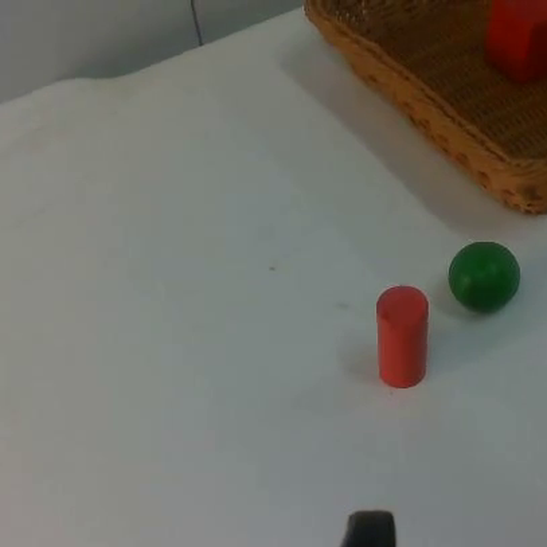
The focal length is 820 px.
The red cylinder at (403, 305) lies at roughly 45.8 cm from the camera.
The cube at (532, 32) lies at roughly 62.7 cm from the camera.
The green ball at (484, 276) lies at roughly 50.7 cm from the camera.
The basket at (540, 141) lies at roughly 62.1 cm from the camera.
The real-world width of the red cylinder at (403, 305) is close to 2.8 cm.
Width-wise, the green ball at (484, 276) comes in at 4.3 cm.
